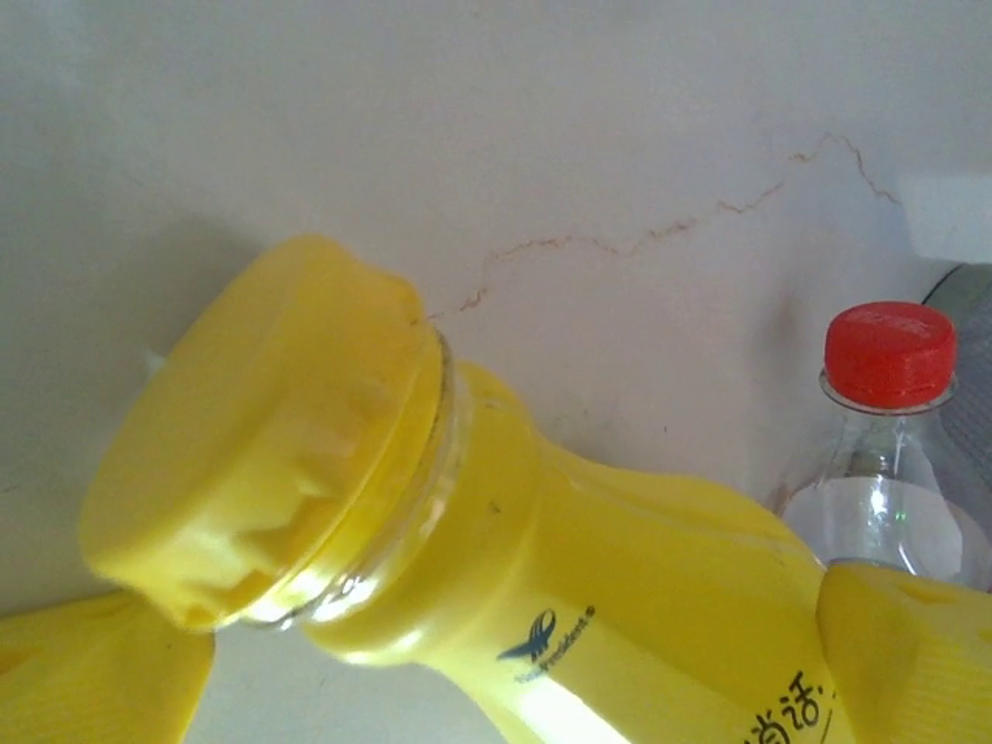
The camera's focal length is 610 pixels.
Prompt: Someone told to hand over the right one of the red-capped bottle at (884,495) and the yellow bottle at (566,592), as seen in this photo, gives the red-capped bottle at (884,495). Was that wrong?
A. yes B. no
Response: B.

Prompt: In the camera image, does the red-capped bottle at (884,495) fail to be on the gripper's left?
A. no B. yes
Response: B.

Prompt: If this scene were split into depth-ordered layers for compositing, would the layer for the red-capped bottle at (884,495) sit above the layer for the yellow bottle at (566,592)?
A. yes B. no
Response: B.

